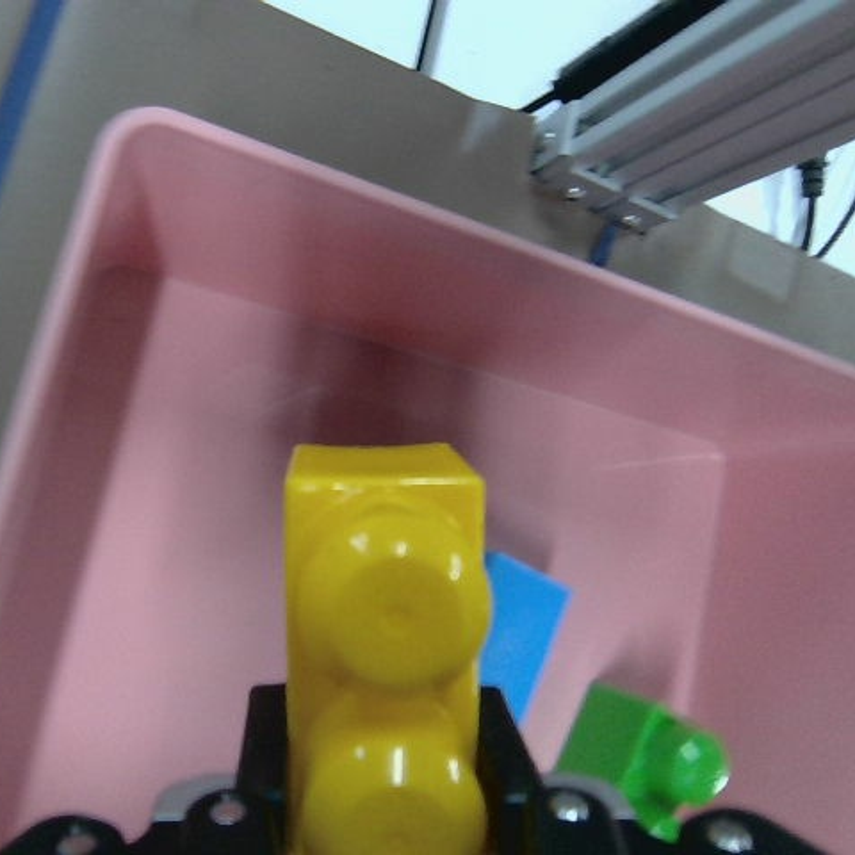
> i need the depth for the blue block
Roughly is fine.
299mm
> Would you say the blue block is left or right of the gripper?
Right
